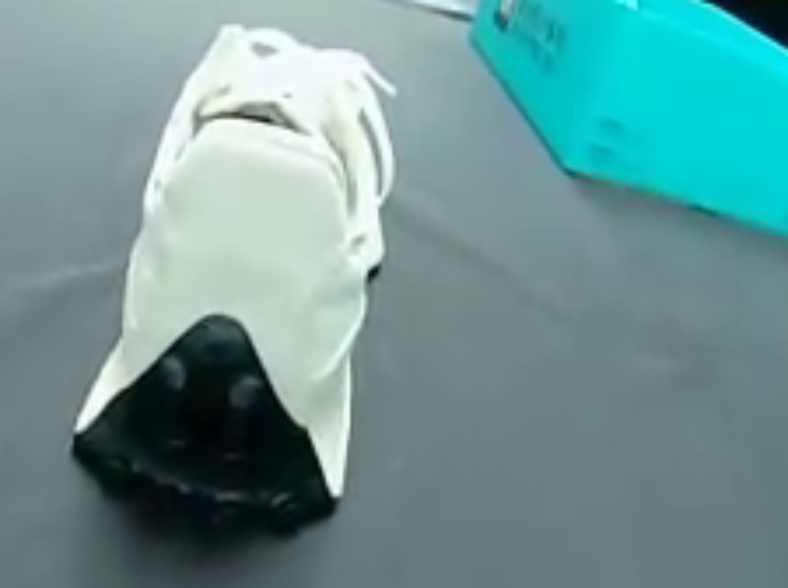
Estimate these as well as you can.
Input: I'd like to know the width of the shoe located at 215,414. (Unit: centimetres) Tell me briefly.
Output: The width of the shoe located at 215,414 is 6.5 cm.
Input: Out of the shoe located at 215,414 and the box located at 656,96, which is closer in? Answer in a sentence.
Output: Between the shoe located at 215,414 and the box located at 656,96, the one more in the foreground is the shoe.
